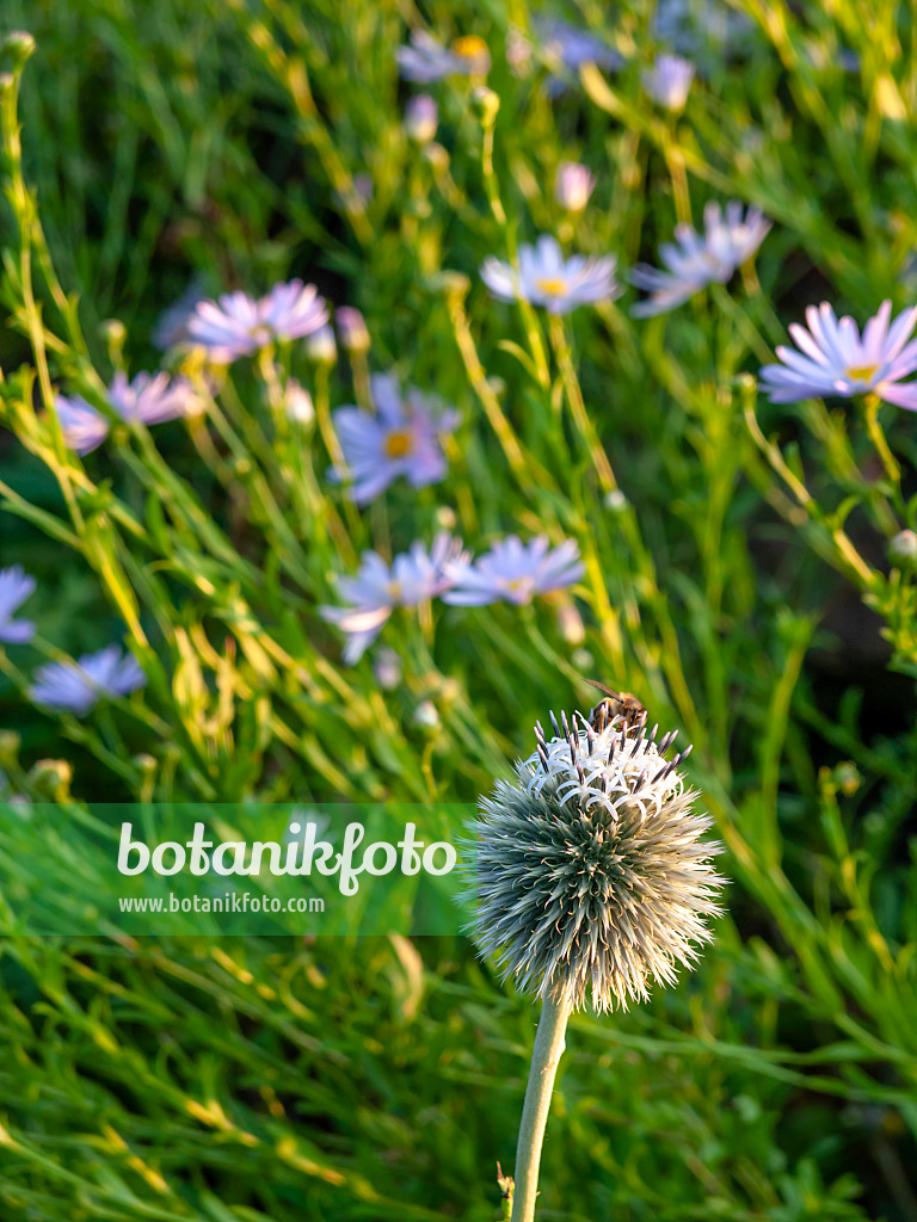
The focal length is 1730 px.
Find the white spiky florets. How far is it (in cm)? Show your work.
Position in the image: (595, 868)
Endpoints: (579, 1005), (614, 718)
Size in pixels = sqrt((614 - 579)**2 + (1005 - 718)**2) = 289 px
Real size ~ 4.8 cm
Depth = focal length * real size / size in pixels = 1730 * 4.8 / 289 = 28.7 cm
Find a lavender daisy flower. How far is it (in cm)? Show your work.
Position in the image: (391, 590)
Endpoints: (339, 627), (456, 539)
Size in pixels = sqrt((456 - 339)**2 + (627 - 539)**2) = 146 px
Real size ~ 3.3 cm
Depth = focal length * real size / size in pixels = 1730 * 3.3 / 146 = 39.1 cm
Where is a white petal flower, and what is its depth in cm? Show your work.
Position in the image: (552, 277)
Endpoints: (480, 272), (616, 282)
Size in pixels = sqrt((616 - 480)**2 + (282 - 272)**2) = 136 px
Real size ~ 3.4 cm
Depth = focal length * real size / size in pixels = 1730 * 3.4 / 136 = 43.2 cm
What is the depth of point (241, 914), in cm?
39.9
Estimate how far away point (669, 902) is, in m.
0.289
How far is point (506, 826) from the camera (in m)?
0.294
